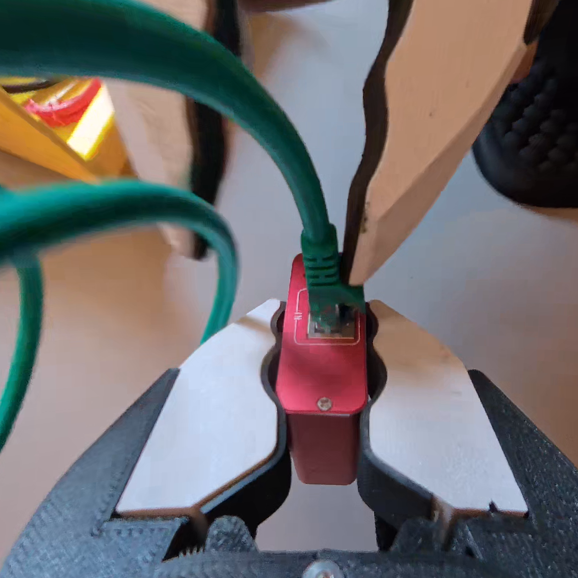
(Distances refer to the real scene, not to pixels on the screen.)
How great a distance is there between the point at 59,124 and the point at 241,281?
0.154 metres

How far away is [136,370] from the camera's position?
224mm

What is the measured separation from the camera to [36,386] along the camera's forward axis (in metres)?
0.220

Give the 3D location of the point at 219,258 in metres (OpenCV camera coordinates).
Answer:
(-0.017, -0.007, 0.100)

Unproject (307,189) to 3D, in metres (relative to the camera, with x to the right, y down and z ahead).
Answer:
(0.004, -0.020, 0.077)

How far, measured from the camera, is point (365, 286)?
244 millimetres

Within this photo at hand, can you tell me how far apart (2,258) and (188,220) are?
1.29 inches

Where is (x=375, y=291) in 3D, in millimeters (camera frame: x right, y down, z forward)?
(59, 3, 243)

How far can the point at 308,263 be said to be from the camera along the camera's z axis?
9.2 centimetres

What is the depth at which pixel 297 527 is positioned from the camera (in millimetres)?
200

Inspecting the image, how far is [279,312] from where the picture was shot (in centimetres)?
11.9

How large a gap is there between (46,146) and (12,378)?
0.125 m

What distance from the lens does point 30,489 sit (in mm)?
204

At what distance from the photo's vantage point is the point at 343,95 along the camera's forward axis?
0.937 ft

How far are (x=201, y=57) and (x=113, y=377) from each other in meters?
0.210

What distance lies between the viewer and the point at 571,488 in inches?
2.27
